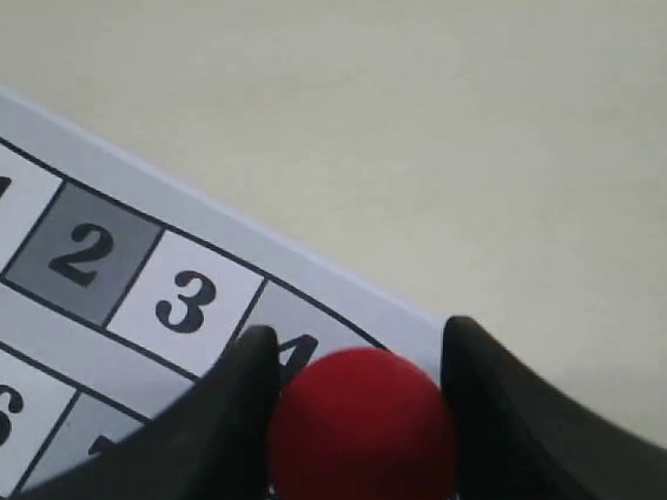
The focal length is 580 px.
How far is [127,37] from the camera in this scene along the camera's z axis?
248mm

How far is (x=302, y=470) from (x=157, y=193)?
0.505 feet

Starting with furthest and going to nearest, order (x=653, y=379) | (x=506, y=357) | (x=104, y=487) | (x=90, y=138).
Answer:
(x=90, y=138) > (x=653, y=379) > (x=506, y=357) > (x=104, y=487)

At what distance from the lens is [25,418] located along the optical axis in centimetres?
21.6

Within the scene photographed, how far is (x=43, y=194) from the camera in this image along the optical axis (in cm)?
23.4

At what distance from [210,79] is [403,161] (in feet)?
0.29

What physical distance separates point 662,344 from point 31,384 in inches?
9.09

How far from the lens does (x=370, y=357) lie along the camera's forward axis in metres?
0.11

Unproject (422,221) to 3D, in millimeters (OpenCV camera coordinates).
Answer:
(35, -11, 226)

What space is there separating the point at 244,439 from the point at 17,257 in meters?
0.18

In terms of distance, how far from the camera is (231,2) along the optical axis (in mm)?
250

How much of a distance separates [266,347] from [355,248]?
12.2cm

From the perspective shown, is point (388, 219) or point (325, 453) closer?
point (325, 453)

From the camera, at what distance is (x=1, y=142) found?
0.784ft

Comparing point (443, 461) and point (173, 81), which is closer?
point (443, 461)

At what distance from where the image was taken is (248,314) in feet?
0.72

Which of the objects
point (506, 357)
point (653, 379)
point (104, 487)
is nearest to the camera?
point (104, 487)

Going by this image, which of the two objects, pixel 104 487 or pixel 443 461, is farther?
pixel 443 461

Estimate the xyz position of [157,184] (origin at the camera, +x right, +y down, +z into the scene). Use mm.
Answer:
(-70, -26, 232)

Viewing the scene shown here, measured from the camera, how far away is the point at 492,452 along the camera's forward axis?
8.8 cm

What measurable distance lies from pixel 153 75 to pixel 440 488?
0.20 m

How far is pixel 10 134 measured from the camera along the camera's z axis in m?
0.24

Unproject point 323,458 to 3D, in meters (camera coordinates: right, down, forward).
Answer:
(-0.002, 0.037, 0.106)
